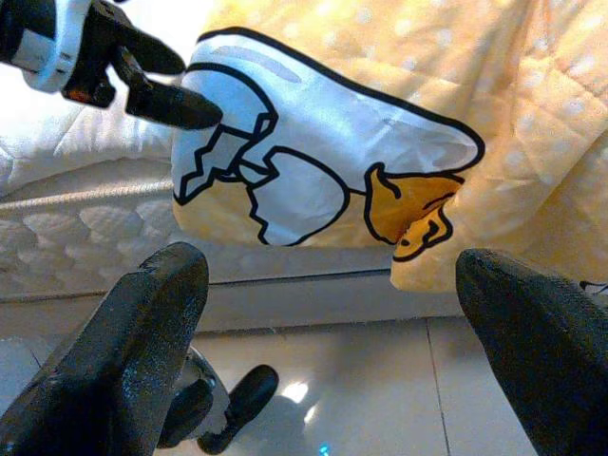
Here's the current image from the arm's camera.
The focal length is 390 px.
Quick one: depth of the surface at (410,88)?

The depth is 28.4 cm.

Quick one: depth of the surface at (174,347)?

The depth is 8.0 cm.

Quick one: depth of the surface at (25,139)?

The depth is 34.7 cm.

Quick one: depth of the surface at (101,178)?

The depth is 38.4 cm.

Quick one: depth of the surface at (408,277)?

The depth is 38.2 cm.

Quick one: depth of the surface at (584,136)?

The depth is 24.6 cm.

